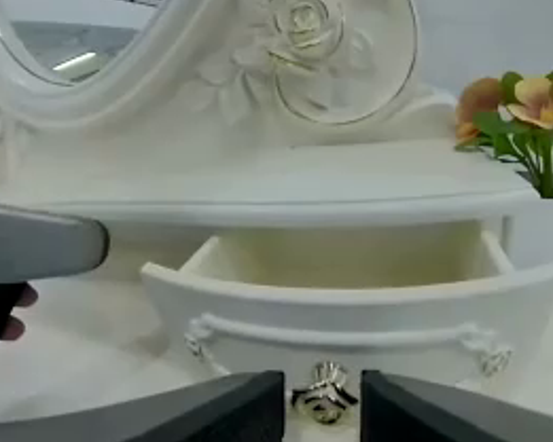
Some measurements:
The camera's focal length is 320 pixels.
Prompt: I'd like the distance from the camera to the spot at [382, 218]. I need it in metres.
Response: 0.130 metres.

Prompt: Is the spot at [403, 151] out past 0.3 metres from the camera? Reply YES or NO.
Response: NO.

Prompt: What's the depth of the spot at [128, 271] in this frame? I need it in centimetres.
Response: 29.9 centimetres.

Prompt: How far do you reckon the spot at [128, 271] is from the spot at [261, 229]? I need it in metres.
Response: 0.191 metres.

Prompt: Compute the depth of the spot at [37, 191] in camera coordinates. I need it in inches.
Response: 11.4 inches.

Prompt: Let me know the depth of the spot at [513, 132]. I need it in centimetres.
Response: 15.3 centimetres.

